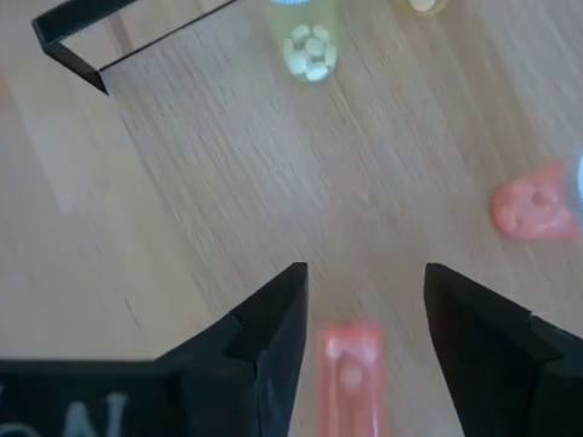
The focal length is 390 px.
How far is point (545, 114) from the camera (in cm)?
14.6
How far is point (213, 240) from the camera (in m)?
0.152
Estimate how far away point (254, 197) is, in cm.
15.1
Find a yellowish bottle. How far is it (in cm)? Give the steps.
Position in the image: (303, 18)
Edges: (276, 41), (337, 39)
Apparent size = √((337 − 276)² + (41 − 39)²) = 61 px
Actual size ≈ 2.4 cm
Depth = focal length × actual size ÷ apparent size = 390 × 2.4 ÷ 61 = 15.3 cm
